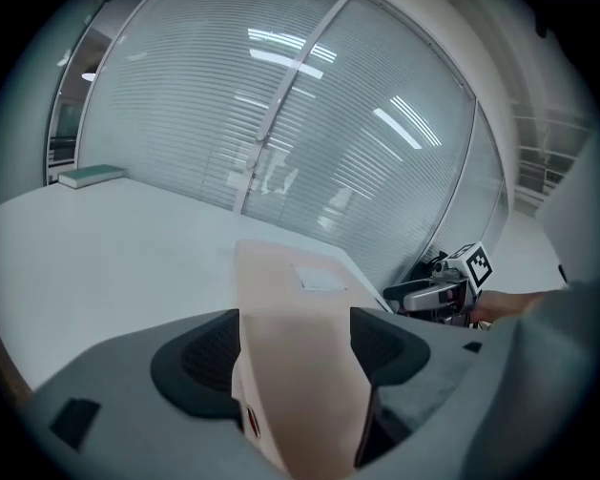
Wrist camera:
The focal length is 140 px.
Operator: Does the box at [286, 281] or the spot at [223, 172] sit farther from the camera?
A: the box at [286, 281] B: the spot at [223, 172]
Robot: B
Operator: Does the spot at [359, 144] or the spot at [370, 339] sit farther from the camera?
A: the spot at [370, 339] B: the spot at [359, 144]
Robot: B
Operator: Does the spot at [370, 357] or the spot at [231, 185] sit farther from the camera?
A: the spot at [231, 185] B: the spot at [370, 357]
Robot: A
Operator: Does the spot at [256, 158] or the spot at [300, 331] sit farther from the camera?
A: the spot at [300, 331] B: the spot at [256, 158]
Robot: B
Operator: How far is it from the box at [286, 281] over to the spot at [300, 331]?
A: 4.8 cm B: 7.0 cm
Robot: B
